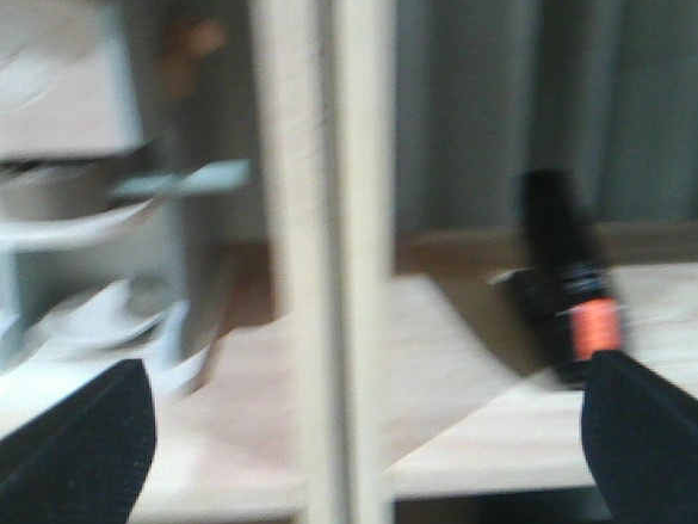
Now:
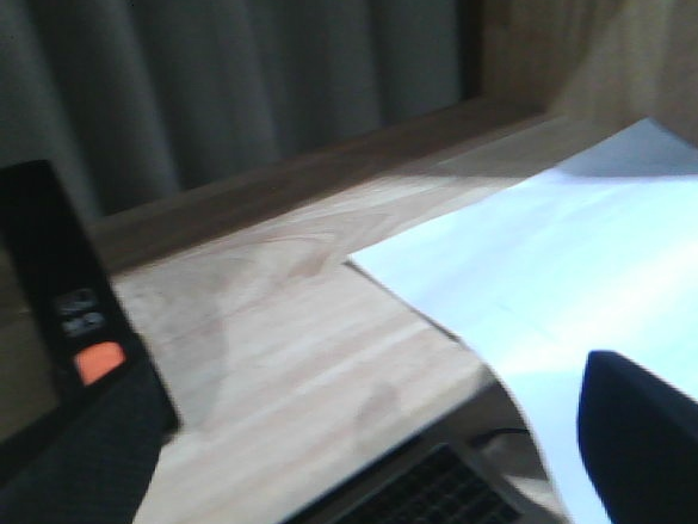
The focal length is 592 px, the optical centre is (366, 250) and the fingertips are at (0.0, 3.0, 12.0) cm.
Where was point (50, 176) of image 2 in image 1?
[555, 185]
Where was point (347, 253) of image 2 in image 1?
out of view
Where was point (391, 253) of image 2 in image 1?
out of view
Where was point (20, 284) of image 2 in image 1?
[532, 252]
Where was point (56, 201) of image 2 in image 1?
[562, 202]
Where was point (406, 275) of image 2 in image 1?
out of view
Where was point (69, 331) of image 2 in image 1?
[574, 288]
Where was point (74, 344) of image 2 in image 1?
[577, 298]
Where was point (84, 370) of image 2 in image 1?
[584, 316]
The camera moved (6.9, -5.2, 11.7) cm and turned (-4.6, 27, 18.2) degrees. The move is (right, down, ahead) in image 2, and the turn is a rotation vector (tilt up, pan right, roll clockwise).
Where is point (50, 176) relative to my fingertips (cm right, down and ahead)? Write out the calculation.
Same point in image 1: (555, 185)
Lens distortion: small
Corrected for the turn = (555, 185) rotated by (4.6, -27, -18.2) degrees = (237, 128)
Shift in x = 237 - 50 = 187 px
Pixels from centre = 237 - 366 = -129 px
Depth = (focal length × move right - pixels from centre × move ahead) / shift = (592 × 6.9 - (-129) × 11.7) / 187 = (4084.8 - (-1509.3)) / 187 = 5594.1 / 187 = 29.9 cm
Right of the camera ≈ -15.8 cm
Down from the camera ≈ -3.7 cm
From the fingertips = (right, down, depth) - fingertips = (-15.8, -3.7, 29.9) - (0.0, 3.0, 12.0) = (-15.8, -6.7, 17.9) cm
Would the fingertips close on that exact spot? no
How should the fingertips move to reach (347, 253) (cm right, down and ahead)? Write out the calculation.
Same point in image 1: out of view, so can't triangulate
Depth by eye ≈ 36.7 cm
Right of the camera = (x - centre x) × depth / focal length = (347 - 366) × 36.7 / 592 = -1.2 cm
Down from the camera = (y - centre y) × depth / focal length = (253 - 250) × 36.7 / 592 = 0.2 cm
From the fingertips = (right, down, depth) - fingertips = (-1.2, 0.2, 36.7) - (0.0, 3.0, 12.0) = (-1.2, -2.8, 24.7) cm
Would the fingertips close on that exact spot? no
